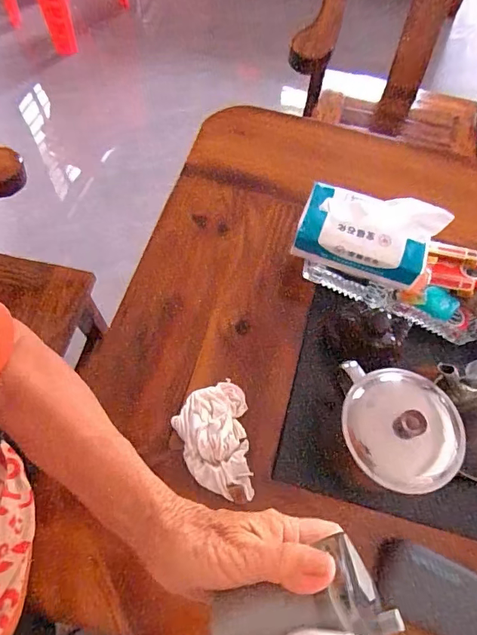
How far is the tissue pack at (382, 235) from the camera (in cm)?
56.0
